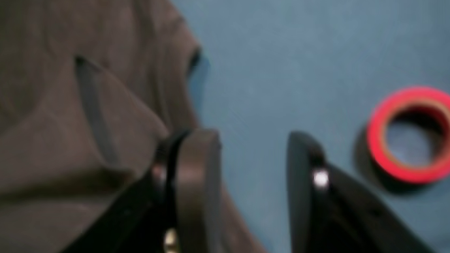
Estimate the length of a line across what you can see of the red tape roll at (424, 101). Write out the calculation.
Physical size ≈ 4.8 cm
Edges: (399, 180), (443, 92)
Apparent size = √((443 − 399)² + (180 − 92)²) = 98 px
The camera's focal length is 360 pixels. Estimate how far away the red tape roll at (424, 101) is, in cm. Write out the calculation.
Depth = focal length × physical size / apparent size = 360 × 4.8 / 98 = 17.6 cm
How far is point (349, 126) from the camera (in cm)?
19.7
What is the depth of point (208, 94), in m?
0.216
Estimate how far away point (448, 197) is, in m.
0.184
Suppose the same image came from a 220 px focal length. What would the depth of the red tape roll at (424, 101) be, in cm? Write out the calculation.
Depth = focal length × physical size / apparent size = 220 × 4.8 / 98 = 10.8 cm
